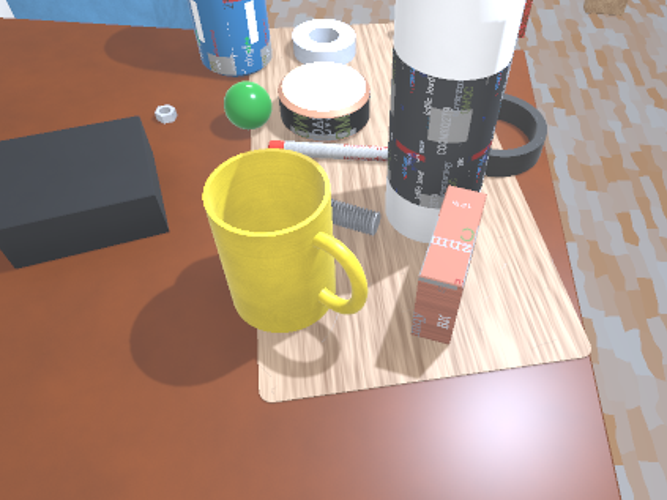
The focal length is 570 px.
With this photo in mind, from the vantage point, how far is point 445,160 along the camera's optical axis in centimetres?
37.9

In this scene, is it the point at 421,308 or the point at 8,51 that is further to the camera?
the point at 8,51

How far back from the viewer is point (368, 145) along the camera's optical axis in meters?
0.506

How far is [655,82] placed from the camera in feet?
5.990

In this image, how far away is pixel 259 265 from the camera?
0.342m

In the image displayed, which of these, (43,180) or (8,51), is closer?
(43,180)

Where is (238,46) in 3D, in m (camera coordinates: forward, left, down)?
(0.567, 0.090, -0.197)

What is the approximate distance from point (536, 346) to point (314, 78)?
1.037 feet

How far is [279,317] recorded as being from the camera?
38.5 cm

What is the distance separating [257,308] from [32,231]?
6.86 inches

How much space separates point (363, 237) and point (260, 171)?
0.111 m

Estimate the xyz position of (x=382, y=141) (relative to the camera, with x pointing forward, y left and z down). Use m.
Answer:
(0.529, -0.046, -0.101)

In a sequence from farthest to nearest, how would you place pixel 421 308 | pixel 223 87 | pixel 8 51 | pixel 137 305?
pixel 8 51 → pixel 223 87 → pixel 137 305 → pixel 421 308

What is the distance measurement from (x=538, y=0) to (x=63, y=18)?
1.686m

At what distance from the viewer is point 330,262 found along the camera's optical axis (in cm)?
37.9

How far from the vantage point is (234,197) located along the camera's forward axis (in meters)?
0.382

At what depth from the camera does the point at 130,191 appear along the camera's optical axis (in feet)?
1.427
